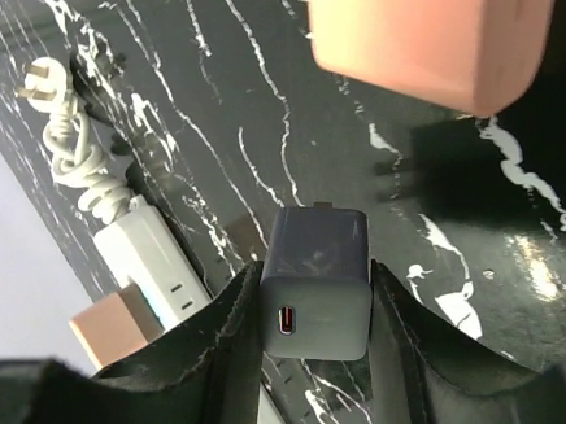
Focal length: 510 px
* **camera-nearest of point (178, 209) and point (461, 398):** point (461, 398)
* **camera range to point (192, 117):** 237 millimeters
* **point (331, 218) z-depth:** 138 millimeters
* **farther-by point (268, 101) vs point (438, 18):** 100 millimeters
* **lens-to-point (540, 135) distance:** 111 millimeters
* **est. distance point (461, 398) to point (192, 117):** 206 millimeters
* **real distance point (268, 101) to point (178, 209):** 140 millimeters
* **distance point (438, 18) to point (331, 218):** 64 millimeters
